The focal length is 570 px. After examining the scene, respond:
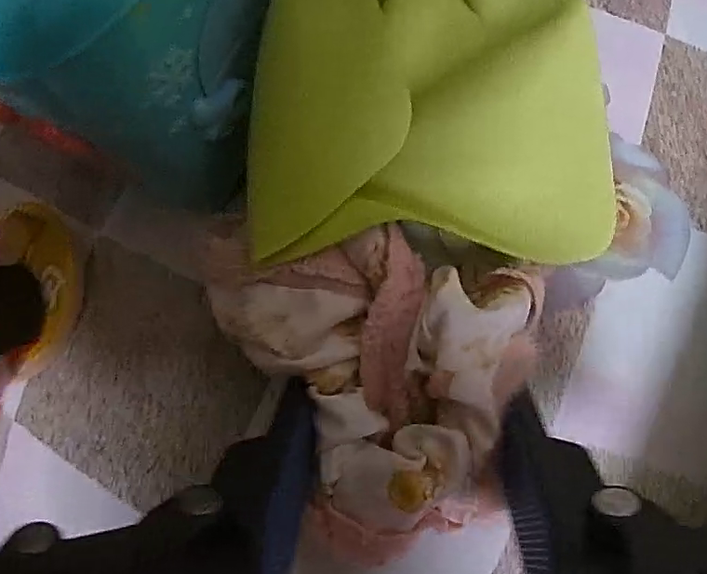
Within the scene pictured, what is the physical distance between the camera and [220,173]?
0.438ft

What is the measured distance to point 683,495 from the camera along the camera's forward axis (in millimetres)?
115

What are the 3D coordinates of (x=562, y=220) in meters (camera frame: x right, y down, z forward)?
(0.048, -0.015, 0.126)

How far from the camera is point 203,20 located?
98 millimetres

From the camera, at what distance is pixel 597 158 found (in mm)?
122

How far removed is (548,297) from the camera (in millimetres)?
132

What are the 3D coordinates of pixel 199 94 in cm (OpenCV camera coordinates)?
(-3.2, -3.9, 11.1)

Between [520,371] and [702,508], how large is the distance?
6.4 cm

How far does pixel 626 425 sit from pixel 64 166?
0.177 metres

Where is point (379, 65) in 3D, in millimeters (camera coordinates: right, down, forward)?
(5, -47, 115)

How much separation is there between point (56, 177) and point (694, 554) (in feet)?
0.613

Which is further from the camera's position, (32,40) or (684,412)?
(684,412)

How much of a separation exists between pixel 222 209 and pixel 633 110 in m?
0.117

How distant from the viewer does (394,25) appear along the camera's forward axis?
0.136 m

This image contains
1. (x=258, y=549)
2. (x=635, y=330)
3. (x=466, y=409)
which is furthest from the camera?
(x=635, y=330)

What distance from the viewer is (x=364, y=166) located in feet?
0.388

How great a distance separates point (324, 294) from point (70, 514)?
9.7cm

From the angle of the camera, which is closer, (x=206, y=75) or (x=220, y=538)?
(x=220, y=538)

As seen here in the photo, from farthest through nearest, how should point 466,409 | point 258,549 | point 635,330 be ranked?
point 635,330 → point 466,409 → point 258,549

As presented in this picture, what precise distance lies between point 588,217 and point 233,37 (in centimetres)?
9.0

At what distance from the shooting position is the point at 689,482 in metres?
0.116

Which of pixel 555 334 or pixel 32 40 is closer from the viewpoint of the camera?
pixel 32 40

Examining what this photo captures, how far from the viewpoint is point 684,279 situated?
0.418 ft
